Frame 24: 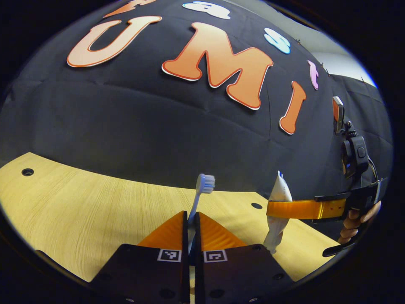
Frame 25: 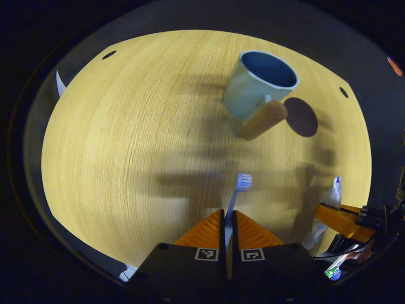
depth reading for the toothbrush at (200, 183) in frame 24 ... 13.9 cm.
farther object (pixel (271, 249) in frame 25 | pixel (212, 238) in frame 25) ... Pixel (212, 238) in frame 25.
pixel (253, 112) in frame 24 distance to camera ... 48.6 cm.
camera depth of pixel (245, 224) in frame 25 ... 9.7 cm.
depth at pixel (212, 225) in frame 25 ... 10.4 cm.
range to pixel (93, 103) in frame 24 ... 27.2 cm.
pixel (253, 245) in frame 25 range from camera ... 6.4 cm.
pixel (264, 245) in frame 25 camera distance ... 6.2 cm.
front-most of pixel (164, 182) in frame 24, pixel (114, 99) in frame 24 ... Pixel (114, 99) in frame 24.
